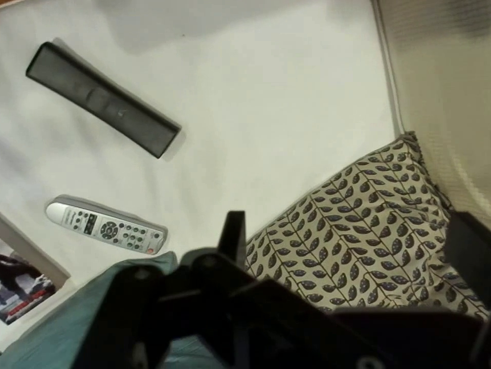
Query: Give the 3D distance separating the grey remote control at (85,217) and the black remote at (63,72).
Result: ~19.9cm
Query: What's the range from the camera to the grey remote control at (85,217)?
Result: ~54.0cm
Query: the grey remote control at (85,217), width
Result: ~4.9cm
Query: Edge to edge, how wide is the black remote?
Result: ~4.9cm
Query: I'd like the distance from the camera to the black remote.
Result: ~47.3cm
